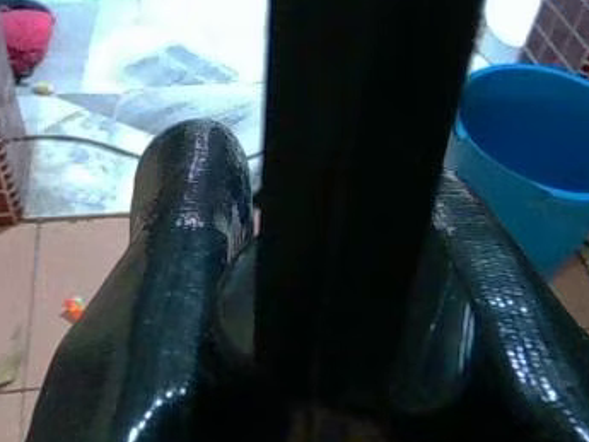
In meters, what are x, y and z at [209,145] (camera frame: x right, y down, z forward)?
(-0.011, -0.010, 0.089)

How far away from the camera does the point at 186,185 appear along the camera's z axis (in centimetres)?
7.9

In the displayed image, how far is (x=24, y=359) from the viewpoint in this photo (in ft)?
2.947

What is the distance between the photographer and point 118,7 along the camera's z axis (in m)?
1.452

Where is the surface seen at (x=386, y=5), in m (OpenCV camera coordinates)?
(0.007, -0.015, 0.049)

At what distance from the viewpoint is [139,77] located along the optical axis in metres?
1.303

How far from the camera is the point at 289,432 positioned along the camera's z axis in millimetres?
62

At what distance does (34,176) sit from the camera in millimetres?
1111

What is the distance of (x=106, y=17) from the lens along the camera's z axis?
1.423 m

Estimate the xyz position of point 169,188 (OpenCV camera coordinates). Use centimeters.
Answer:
(-1.4, -0.4, 7.8)

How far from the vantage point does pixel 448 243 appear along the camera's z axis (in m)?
0.071

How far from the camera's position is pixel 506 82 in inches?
39.75
